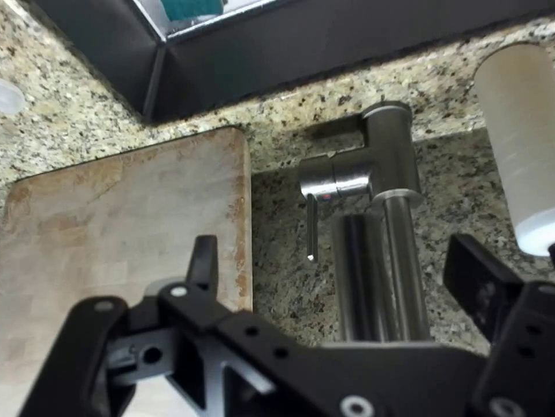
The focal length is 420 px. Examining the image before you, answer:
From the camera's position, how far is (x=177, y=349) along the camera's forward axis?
11.4 cm

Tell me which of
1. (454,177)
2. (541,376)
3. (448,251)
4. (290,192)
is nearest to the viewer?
(541,376)

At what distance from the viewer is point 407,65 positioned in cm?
40.6

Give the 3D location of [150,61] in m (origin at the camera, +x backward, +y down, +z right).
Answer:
(-0.540, -0.190, -0.165)

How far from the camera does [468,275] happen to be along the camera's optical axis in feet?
0.487

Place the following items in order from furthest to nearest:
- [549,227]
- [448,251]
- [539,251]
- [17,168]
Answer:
[17,168], [539,251], [549,227], [448,251]

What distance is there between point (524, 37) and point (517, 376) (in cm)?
39.0

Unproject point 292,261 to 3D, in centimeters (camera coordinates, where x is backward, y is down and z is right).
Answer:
(-48.2, 6.0, 1.7)

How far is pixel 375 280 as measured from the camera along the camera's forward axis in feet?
0.603

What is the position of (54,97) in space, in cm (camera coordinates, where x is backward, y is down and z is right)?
(-45.1, -12.1, -24.4)

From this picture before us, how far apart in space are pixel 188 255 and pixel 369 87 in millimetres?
253

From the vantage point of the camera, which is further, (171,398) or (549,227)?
(171,398)

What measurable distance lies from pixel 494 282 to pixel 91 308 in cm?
11.6

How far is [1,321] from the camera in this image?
20.33 inches

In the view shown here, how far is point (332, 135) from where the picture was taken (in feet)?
1.614

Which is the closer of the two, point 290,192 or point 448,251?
point 448,251

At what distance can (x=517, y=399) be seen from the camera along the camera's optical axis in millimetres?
73

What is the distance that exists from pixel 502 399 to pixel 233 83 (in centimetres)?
44.9

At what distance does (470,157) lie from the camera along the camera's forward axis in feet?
1.530

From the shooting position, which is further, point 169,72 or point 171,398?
point 169,72

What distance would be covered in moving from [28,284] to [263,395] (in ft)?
1.781

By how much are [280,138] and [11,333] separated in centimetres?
40.5

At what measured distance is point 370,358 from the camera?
94mm
